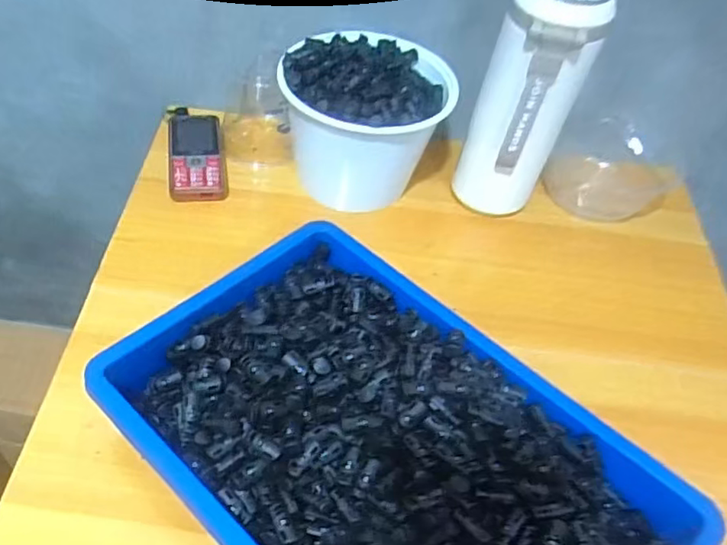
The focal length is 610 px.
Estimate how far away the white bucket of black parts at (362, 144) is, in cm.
62.0
